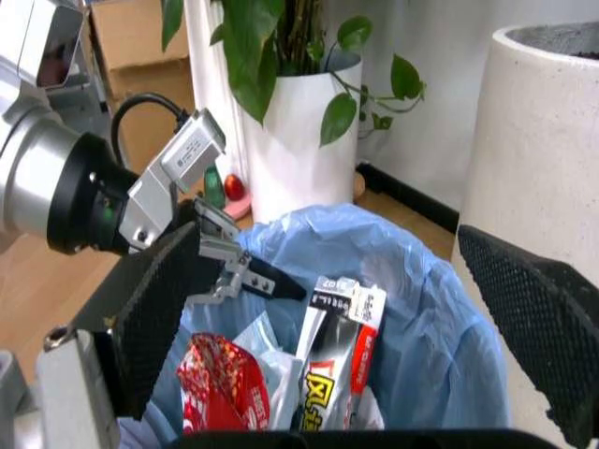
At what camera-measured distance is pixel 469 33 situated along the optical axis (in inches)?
33.09

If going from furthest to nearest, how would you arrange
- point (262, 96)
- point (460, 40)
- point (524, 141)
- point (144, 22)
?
point (144, 22) > point (460, 40) > point (262, 96) > point (524, 141)

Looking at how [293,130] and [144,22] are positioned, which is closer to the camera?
[293,130]

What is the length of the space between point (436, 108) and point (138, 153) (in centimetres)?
117.4

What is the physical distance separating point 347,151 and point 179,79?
80.1 cm

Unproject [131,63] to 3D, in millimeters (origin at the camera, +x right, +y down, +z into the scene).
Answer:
(-622, -459, 1128)

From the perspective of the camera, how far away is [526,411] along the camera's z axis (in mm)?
374

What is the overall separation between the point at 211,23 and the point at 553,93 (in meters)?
1.08

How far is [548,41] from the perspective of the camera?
477 millimetres

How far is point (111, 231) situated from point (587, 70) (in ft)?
1.38

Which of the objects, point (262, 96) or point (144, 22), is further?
point (144, 22)

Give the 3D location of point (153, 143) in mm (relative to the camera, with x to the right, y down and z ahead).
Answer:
(-620, -265, 1298)

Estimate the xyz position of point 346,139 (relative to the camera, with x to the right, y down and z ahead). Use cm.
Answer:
(14.4, -18.5, 87.1)

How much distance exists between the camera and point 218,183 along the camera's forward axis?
3.776 feet

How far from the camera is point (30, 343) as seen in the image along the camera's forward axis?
2.628 feet

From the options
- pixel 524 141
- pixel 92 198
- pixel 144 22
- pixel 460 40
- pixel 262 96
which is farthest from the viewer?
pixel 144 22

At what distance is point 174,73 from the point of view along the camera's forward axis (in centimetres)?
125.1

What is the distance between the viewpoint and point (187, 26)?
1.07 metres

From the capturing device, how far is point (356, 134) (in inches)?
35.63

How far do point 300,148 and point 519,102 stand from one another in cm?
55.9

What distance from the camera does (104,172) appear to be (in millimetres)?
245

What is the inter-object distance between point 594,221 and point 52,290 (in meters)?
1.26

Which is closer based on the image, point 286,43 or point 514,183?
point 514,183
